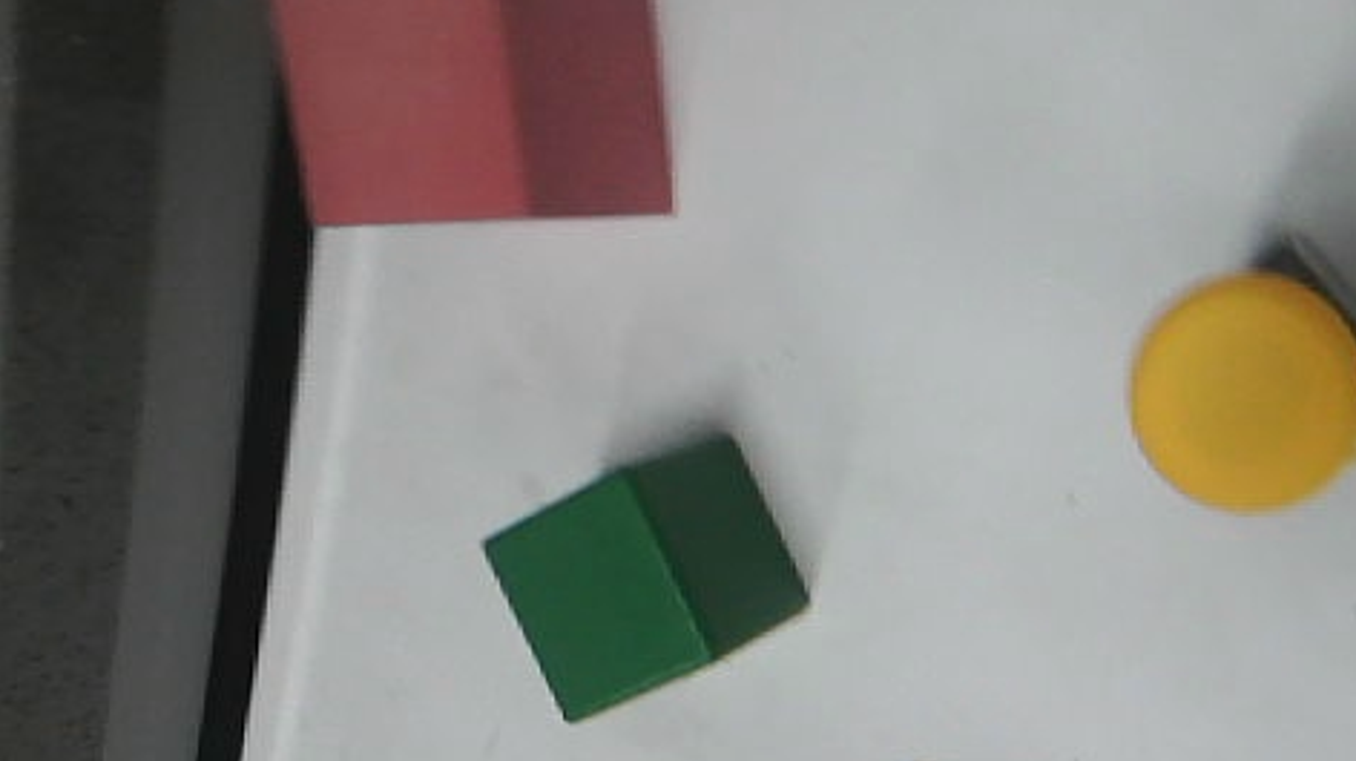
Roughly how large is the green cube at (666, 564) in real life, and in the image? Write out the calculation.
Real size ≈ 6.4 cm
Opposite edges: (523, 633), (767, 517)
Apparent size = √((767 − 523)² + (633 − 517)²) = 270 px
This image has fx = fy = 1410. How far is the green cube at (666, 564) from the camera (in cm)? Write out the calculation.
Depth = focal length × real size ÷ apparent size = 1410 × 6.4 ÷ 270 = 33.4 cm
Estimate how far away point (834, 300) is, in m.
0.333
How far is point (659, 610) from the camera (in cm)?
31.4
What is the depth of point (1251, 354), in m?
0.223
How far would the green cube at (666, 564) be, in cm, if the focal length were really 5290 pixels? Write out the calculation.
Depth = focal length × real size ÷ apparent size = 5290 × 6.4 ÷ 270 = 125.4 cm
